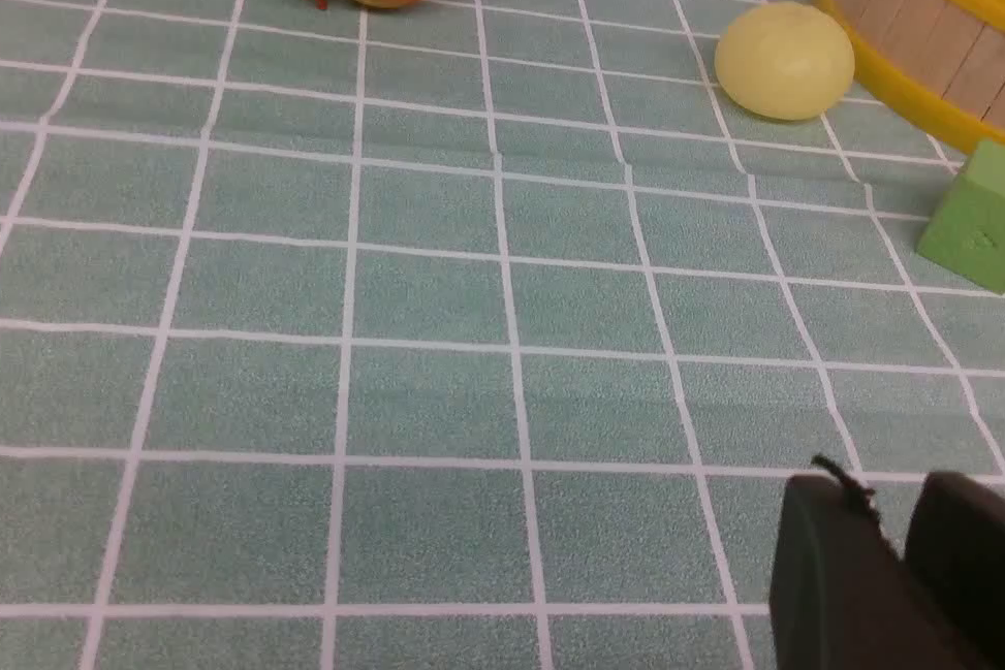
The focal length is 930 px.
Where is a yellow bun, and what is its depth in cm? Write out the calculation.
Location: (783, 61)
Edges: (714, 61), (854, 61)
Size in the image = 854 - 714 = 140 px
Physical size ≈ 5.6 cm
Depth = focal length · physical size / size in the image = 930 · 5.6 / 140 = 37.2 cm
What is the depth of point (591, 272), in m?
0.298
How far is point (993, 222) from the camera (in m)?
0.319
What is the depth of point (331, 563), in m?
0.211
